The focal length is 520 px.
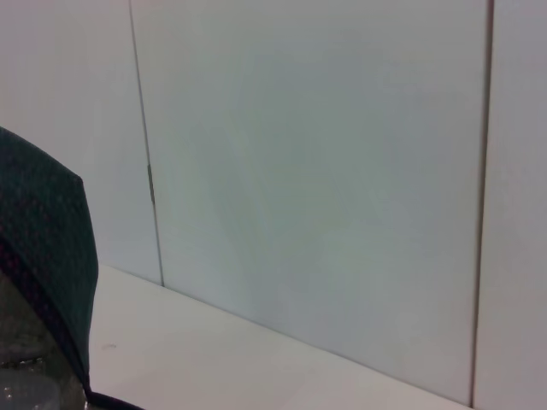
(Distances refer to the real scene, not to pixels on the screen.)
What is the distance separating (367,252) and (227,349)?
0.545ft

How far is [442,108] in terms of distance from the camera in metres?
0.328

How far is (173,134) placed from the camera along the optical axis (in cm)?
51.8

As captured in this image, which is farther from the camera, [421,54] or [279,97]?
[279,97]

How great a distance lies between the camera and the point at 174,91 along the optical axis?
0.497m

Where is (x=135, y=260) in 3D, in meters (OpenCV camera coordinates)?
(-0.176, 0.065, 0.634)

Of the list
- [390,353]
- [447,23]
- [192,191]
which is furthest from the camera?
[192,191]

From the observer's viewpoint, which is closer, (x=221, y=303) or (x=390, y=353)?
(x=390, y=353)

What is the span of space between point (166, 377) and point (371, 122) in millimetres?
262

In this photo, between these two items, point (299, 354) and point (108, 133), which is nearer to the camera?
point (299, 354)

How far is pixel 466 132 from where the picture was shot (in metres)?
0.321

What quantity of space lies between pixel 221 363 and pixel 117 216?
0.871 ft

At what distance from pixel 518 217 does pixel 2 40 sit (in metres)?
0.668

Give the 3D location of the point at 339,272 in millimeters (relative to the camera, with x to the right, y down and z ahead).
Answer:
(49, 53, 417)

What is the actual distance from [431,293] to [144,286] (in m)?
0.380

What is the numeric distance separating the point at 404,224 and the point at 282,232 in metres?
0.122

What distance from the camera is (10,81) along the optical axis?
0.721 m

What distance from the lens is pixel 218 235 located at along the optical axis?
512 mm

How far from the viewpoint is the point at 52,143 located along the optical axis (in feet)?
2.261

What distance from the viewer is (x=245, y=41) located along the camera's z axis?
42.0 cm

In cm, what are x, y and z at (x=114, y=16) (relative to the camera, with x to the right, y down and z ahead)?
(-16.3, -18.9, 51.7)

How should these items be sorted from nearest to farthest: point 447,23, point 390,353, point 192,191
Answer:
point 447,23, point 390,353, point 192,191

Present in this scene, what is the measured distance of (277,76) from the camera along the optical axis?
1.339ft
